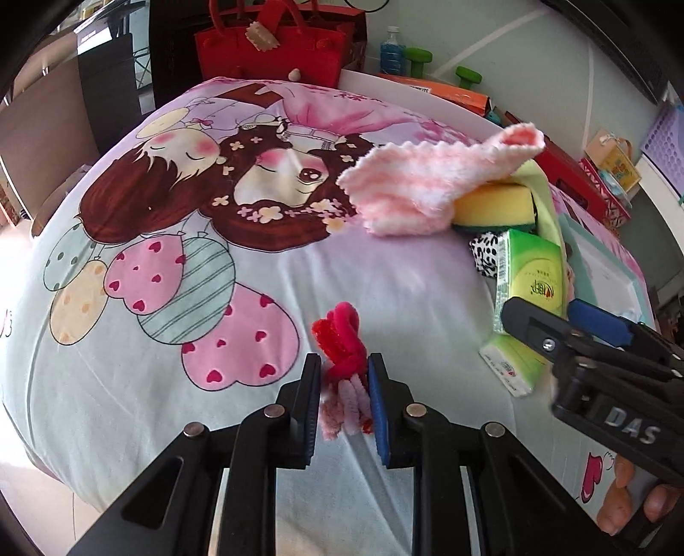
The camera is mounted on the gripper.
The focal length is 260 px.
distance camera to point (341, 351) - 113 millimeters
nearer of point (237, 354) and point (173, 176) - Point (237, 354)
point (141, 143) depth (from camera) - 176 millimeters
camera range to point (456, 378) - 142 millimeters
